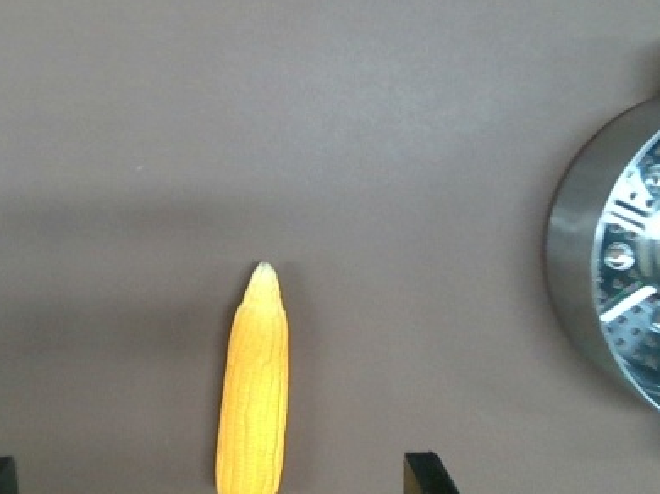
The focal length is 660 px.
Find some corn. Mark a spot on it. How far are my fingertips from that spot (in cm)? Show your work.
Where the fingertips would meet: pixel (213, 464), depth ≈ 16.4 cm
Corn: pixel (256, 401), depth ≈ 46.5 cm
Forward = object depth − fingertip depth = 46.5 − 16.4 = 30.1 cm
Right of the fingertips ≈ 1.1 cm
Down from the fingertips ≈ 6.5 cm
Total distance = √(forward² + right² + down²) = √(30.1² + 1.1² + 6.5²) = 30.8 cm
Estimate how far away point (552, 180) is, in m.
0.476
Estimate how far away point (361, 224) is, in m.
0.487
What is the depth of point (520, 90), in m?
0.470
